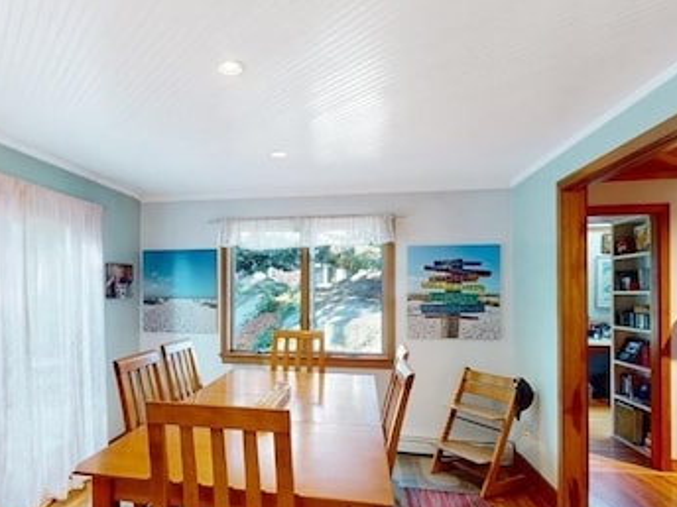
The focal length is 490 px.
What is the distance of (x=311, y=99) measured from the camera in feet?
7.74

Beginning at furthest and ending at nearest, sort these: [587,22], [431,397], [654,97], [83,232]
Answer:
[431,397], [83,232], [654,97], [587,22]

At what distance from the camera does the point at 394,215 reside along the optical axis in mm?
4445

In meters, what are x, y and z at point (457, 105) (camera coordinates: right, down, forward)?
(0.54, -0.71, 2.57)

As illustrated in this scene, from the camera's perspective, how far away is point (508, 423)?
3582 mm

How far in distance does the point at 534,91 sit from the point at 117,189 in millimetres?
3269

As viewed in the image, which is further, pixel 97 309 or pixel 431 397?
pixel 431 397

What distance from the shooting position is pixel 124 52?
1778 mm

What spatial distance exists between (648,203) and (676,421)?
1.72m

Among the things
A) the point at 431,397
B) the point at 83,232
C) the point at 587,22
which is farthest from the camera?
the point at 431,397

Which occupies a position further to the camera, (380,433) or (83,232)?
(83,232)

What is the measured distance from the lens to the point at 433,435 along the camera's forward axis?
4304 mm

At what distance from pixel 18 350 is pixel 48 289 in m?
0.47

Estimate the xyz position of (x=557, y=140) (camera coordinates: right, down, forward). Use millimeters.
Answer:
(1275, -666, 3277)

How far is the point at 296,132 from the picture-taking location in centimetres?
284

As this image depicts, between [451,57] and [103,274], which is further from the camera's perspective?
[103,274]

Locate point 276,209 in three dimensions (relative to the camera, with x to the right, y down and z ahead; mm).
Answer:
(-610, -400, 4529)

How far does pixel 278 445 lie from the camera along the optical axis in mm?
1344

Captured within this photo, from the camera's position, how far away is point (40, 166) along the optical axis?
120 inches

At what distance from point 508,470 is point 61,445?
335cm

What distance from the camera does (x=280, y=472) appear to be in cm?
136

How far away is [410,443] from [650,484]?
169cm

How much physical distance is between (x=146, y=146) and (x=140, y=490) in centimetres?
211
